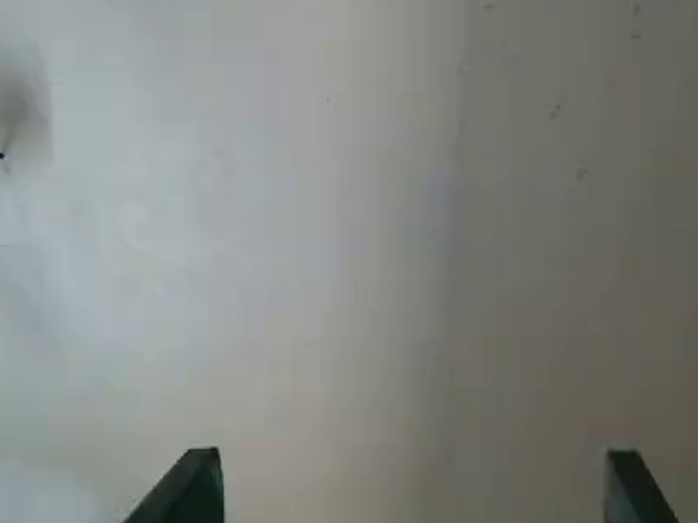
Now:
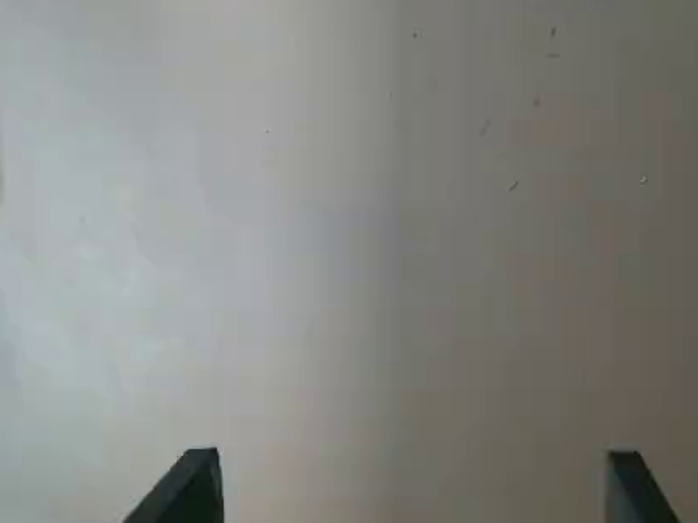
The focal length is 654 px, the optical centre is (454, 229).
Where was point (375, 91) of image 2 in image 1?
[441, 65]
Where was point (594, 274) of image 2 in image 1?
[654, 267]
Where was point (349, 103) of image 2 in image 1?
[412, 75]
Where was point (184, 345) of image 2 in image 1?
[228, 313]
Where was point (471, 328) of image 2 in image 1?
[523, 314]
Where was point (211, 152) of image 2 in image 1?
[266, 118]
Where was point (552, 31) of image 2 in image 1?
[632, 11]
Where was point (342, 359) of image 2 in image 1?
[388, 336]
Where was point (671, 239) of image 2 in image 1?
out of view
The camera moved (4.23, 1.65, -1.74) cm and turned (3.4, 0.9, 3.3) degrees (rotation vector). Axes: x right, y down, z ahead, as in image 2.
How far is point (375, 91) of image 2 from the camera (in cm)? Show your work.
In image 1: (441, 65)
Lens distortion: small
Corrected for the turn = (441, 65) rotated by (-3.4, -0.9, -3.3) degrees = (423, 107)
Parallax in x = 423 - 375 = 48 px
Pixels from centre = 423 - 454 = -31 px
Depth = (focal length * move right - pixels from centre * move ahead) / parallax = (654 * 4.23 - (-31) * (-1.74)) / 48 = (2766.42 - 53.94) / 48 = 2712.48 / 48 = 56.5 cm
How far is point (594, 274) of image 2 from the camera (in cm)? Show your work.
In image 1: (654, 267)
Lens distortion: small
Corrected for the turn = (654, 267) rotated by (-3.4, -0.9, -3.3) degrees = (647, 295)
Parallax in x = 647 - 594 = 53 px
Pixels from centre = 647 - 454 = 193 px
Depth = (focal length * move right - pixels from centre * move ahead) / parallax = (654 * 4.23 - 193 * (-1.74)) / 53 = (2766.42 - (-335.82)) / 53 = 3102.24 / 53 = 58.5 cm
